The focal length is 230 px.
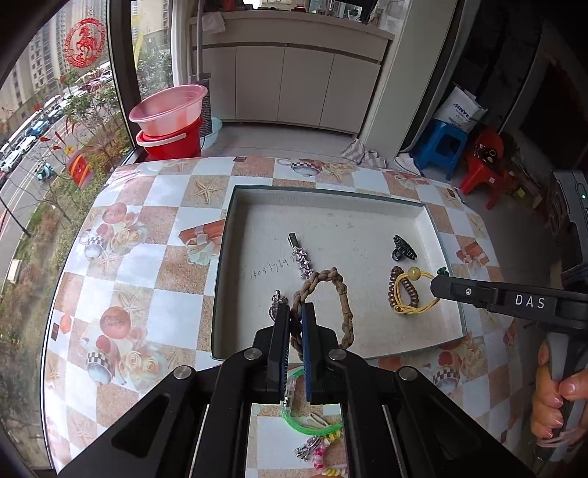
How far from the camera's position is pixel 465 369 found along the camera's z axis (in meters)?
0.216

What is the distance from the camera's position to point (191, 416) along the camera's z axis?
0.172 feet

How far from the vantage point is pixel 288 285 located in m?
0.250

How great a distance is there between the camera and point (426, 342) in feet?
0.766

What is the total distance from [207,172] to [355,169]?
252mm

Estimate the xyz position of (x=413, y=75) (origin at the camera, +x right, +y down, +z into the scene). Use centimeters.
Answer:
(66.8, -100.5, 87.2)

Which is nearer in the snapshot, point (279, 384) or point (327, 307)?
point (279, 384)

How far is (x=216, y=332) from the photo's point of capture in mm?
192

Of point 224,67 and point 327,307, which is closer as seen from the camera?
point 327,307

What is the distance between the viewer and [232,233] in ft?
0.880

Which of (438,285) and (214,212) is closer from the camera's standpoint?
(438,285)

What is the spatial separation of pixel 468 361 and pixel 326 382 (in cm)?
29.8

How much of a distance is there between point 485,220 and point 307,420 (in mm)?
1856

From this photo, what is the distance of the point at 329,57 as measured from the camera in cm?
94.3

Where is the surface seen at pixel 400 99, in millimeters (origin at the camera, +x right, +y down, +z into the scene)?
(619, -910, 1026)

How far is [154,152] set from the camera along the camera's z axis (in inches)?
33.86

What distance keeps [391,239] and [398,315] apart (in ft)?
0.370
